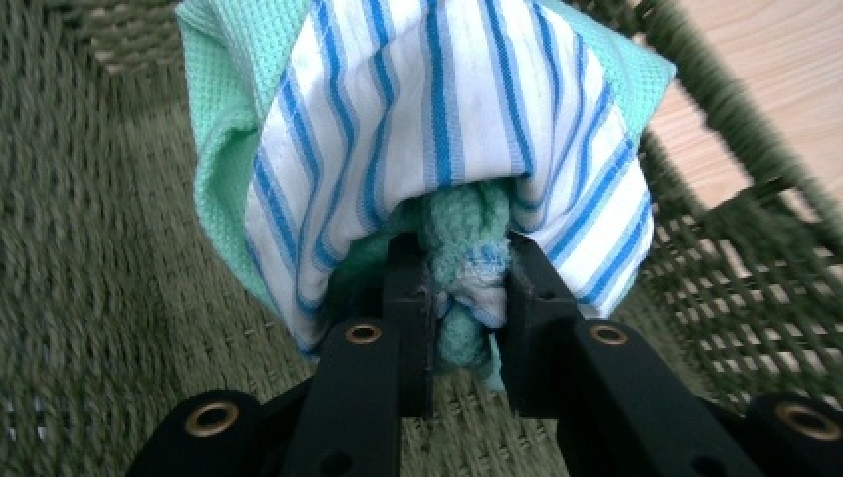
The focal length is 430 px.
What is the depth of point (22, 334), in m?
0.14
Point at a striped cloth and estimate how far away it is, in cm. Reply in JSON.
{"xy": [446, 94], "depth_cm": 7.4}
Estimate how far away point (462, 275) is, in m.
0.09
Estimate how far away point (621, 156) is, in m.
0.10
